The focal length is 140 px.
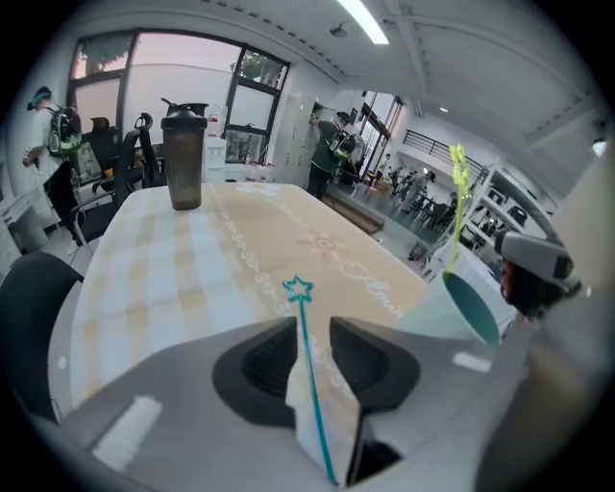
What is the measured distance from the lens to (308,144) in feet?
7.73

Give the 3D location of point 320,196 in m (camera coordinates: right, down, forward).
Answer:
(0.155, -0.875, 2.472)

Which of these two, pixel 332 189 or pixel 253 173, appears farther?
pixel 332 189

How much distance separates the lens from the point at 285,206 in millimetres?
402

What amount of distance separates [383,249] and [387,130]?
596.7cm

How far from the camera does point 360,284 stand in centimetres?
23.8

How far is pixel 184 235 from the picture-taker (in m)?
0.20

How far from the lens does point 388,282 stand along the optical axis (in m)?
0.27

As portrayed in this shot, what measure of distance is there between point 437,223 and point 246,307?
4285mm

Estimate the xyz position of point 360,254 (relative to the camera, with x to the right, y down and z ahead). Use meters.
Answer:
(0.110, 0.018, 0.315)

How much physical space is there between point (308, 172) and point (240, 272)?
9.957ft

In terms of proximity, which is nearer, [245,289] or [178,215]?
[245,289]

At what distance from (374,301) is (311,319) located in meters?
0.11

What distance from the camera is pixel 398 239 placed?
8.287ft

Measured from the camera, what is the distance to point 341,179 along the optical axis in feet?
12.21

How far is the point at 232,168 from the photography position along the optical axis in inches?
79.52

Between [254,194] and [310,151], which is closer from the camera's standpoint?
[254,194]

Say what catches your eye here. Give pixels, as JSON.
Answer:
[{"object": "teal star stick", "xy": [318, 405]}]
